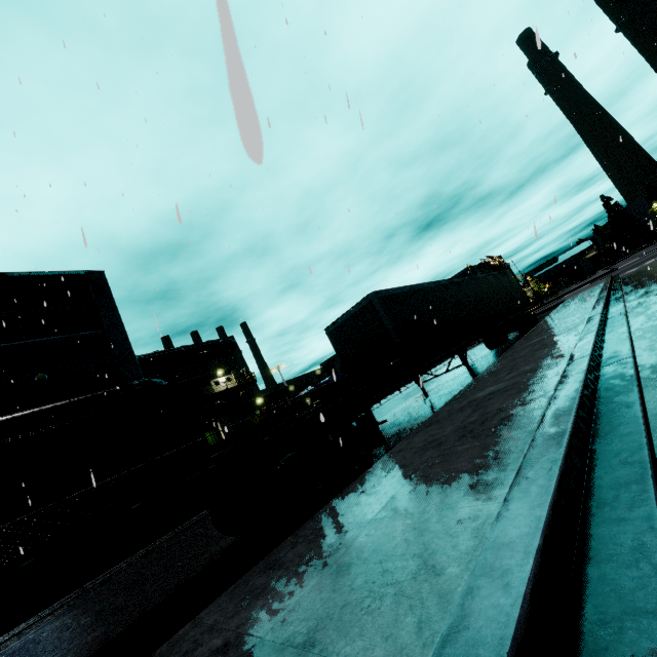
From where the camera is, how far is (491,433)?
3.66 metres

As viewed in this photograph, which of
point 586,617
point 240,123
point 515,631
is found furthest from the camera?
point 586,617

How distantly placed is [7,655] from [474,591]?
29.0ft

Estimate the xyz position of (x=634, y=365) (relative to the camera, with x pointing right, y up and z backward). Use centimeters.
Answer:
(383, -47, -411)

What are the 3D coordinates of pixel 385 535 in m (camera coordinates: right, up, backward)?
(0.45, -1.62, -2.58)

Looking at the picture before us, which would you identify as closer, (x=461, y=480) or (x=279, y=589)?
(x=279, y=589)

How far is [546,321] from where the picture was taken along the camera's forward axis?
560 inches

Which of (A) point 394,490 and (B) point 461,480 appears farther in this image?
(A) point 394,490

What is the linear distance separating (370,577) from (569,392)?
2.93 metres

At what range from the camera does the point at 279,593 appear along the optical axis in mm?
2518

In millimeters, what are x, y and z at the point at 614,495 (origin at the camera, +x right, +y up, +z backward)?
(1771, -1033, -2035)

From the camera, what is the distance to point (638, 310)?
7.87 m

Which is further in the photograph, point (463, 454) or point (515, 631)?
point (463, 454)

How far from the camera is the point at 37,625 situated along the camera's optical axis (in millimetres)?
6594

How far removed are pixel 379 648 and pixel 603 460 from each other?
2.10 meters

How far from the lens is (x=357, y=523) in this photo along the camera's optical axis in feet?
10.2

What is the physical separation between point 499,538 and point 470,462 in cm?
141

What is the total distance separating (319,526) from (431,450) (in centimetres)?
166

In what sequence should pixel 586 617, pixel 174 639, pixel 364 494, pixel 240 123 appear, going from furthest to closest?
1. pixel 364 494
2. pixel 174 639
3. pixel 586 617
4. pixel 240 123

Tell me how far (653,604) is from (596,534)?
518 millimetres

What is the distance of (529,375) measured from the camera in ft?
18.4

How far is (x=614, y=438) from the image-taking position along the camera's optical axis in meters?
2.67

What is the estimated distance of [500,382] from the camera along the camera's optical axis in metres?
6.25
